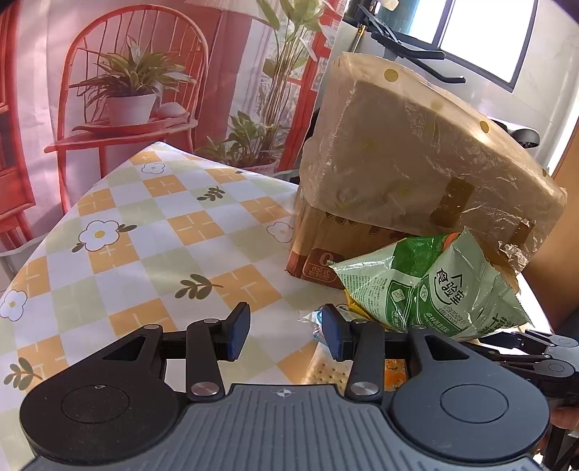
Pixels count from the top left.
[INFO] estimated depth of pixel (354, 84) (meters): 0.168
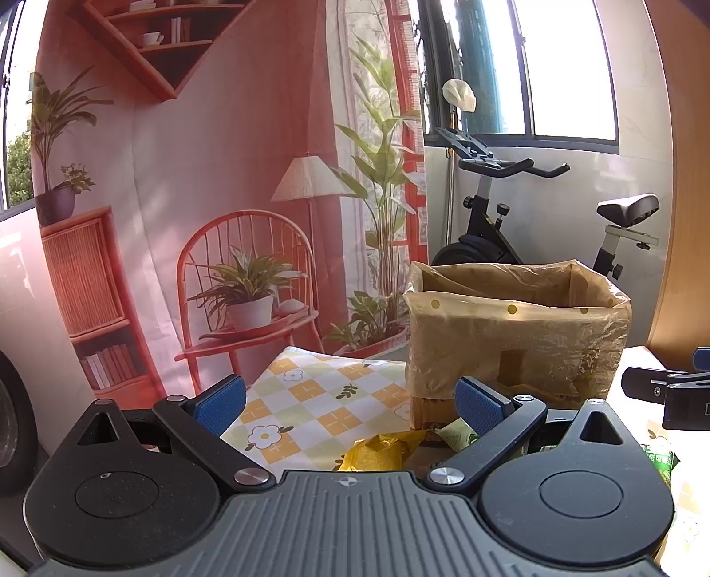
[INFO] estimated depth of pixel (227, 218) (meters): 0.799
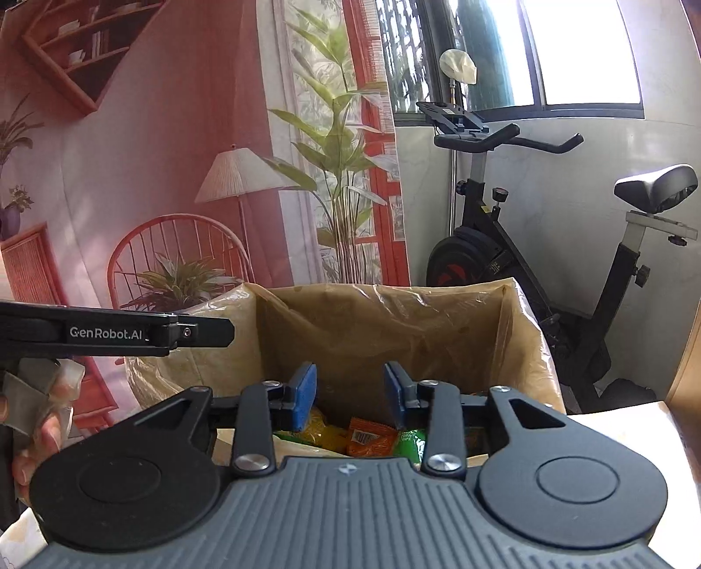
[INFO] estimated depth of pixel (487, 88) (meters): 1.222
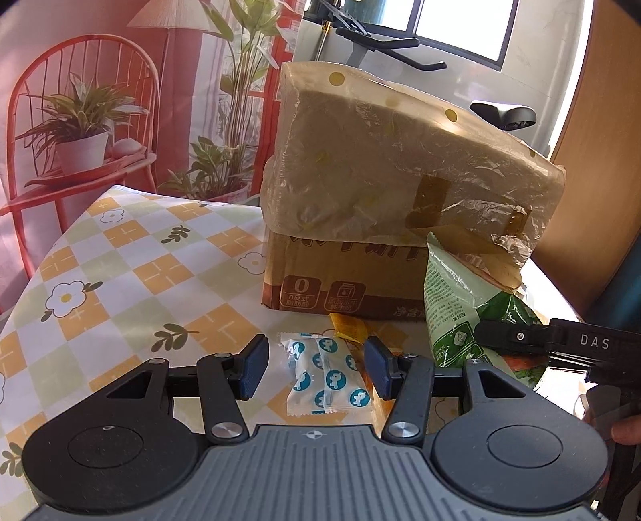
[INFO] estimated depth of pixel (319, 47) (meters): 1.244
